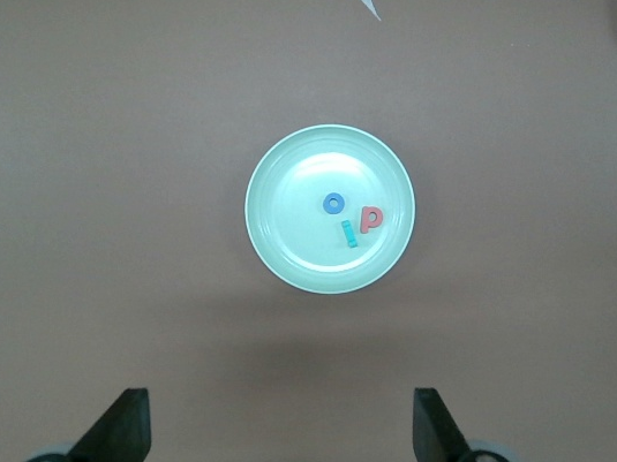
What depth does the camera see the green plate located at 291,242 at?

54.1 centimeters

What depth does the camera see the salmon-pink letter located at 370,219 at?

53.8 centimeters

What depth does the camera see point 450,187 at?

54.1 centimeters

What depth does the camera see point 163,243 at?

55.2 centimeters

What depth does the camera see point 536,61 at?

52.7 centimeters

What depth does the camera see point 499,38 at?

52.5 centimeters

